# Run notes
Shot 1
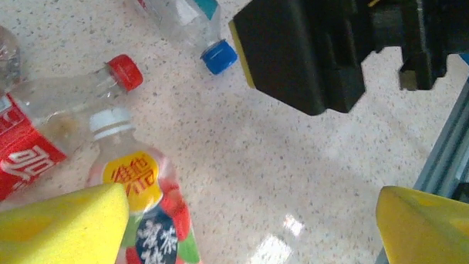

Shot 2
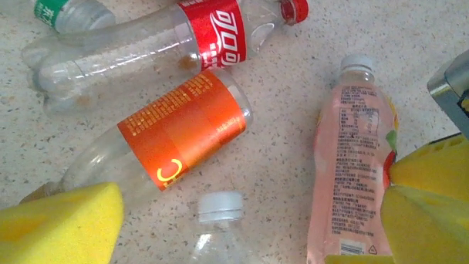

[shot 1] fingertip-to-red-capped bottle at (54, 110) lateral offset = 13.6 cm left.
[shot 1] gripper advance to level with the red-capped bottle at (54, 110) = 10.6 cm.
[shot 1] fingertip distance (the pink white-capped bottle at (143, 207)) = 13.3 cm.
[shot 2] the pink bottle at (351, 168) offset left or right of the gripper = 7.4 cm right.
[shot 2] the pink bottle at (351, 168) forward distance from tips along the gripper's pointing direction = 10.5 cm.
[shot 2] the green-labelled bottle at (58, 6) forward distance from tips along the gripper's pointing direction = 16.9 cm.
